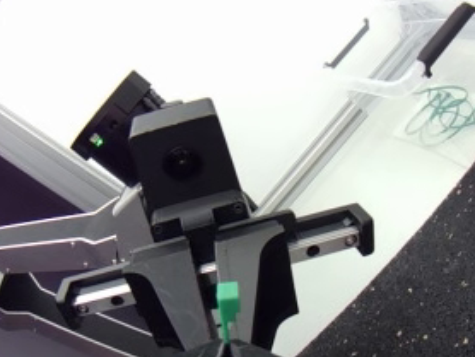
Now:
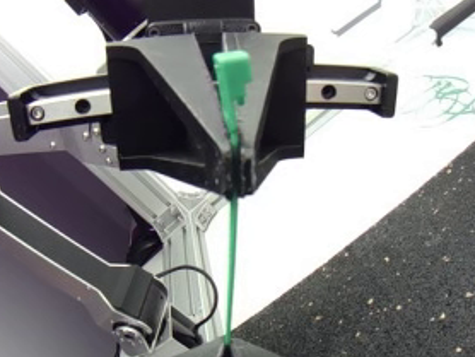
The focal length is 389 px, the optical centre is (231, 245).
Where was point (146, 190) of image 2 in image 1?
hidden
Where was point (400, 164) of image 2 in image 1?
[413, 188]
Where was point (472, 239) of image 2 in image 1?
out of view
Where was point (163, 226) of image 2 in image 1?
hidden
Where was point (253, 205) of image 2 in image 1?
hidden
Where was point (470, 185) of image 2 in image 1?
out of view
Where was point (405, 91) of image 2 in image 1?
[408, 108]
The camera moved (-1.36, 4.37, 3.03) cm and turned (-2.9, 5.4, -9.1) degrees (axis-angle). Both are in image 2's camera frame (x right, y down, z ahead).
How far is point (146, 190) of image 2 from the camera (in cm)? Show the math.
Same point in image 1: hidden, so can't triangulate
Depth by eye ≈ 75.7 cm
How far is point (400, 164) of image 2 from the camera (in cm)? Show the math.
Same point in image 1: (413, 188)
Lens distortion: too large to triangulate
Depth by eye ≈ 50.3 cm
